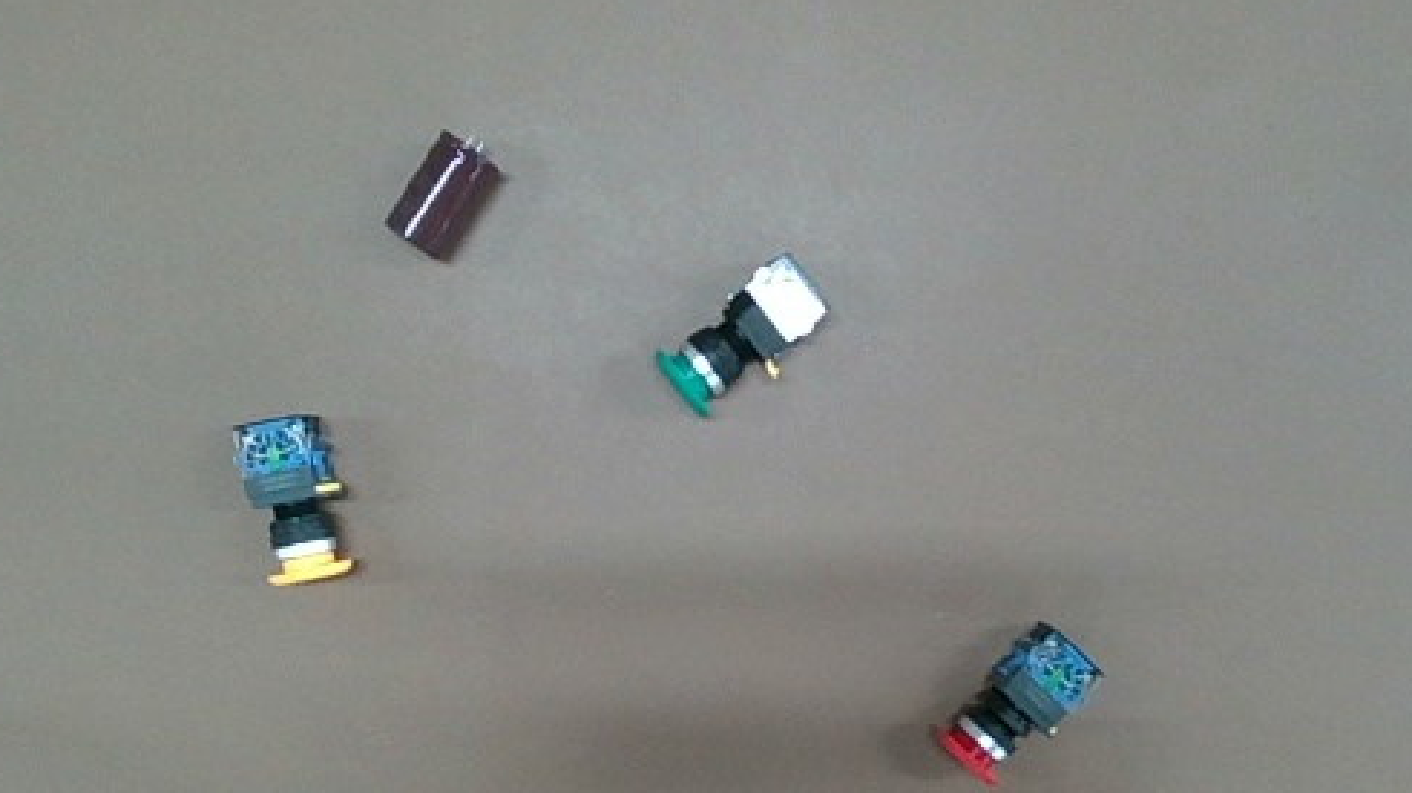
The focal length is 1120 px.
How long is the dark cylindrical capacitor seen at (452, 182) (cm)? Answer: 5.4
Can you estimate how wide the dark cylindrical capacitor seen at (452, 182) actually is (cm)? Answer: 3.0
